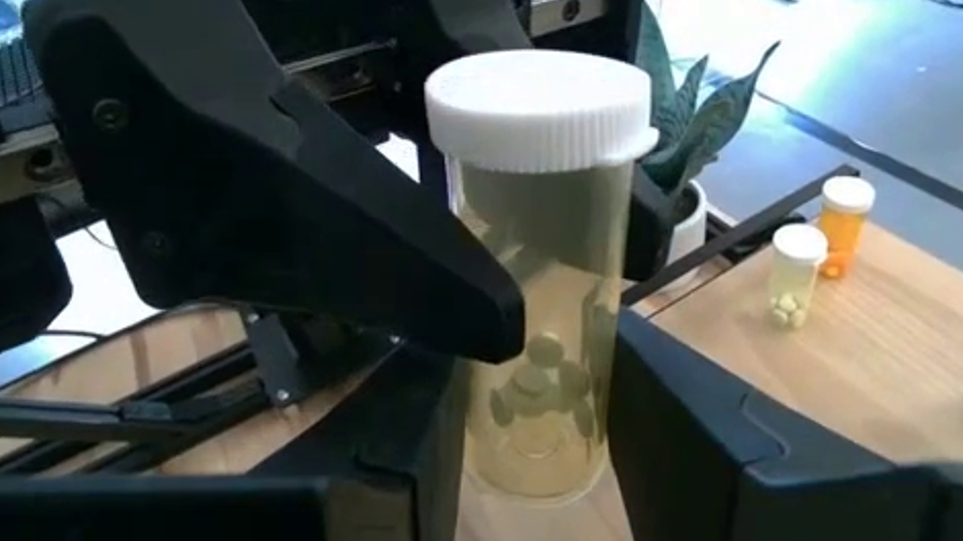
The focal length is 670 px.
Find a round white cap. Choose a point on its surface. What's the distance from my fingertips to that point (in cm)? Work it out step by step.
Where the fingertips would meet: at (536, 337), depth ≈ 10.9 cm
Round white cap: at (845, 191), depth ≈ 37.7 cm
Ahead = object depth - fingertip depth = 37.7 - 10.9 = 26.8 cm
Right of the fingertips ≈ 20.3 cm
Down from the fingertips ≈ -3.7 cm
Total distance = √(ahead² + right² + down²) = √(26.8² + 20.3² + (-3.7)²) = 33.8 cm
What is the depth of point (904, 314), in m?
0.376
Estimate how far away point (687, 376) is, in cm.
7.9
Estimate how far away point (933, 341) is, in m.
0.361
